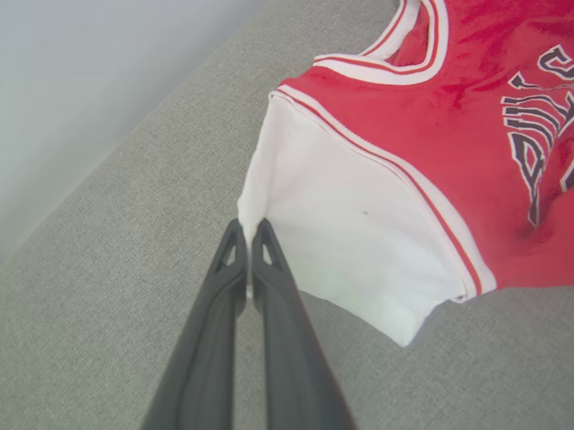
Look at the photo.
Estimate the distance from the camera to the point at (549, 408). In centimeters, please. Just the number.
19.5
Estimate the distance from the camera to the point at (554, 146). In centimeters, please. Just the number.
22.5
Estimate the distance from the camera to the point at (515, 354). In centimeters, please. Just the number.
20.2
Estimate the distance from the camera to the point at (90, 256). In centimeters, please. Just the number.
25.4
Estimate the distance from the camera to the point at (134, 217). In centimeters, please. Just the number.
26.0
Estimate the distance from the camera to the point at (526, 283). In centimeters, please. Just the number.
20.1
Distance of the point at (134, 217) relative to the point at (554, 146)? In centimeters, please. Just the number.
34.7
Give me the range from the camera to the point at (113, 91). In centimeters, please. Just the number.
40.8
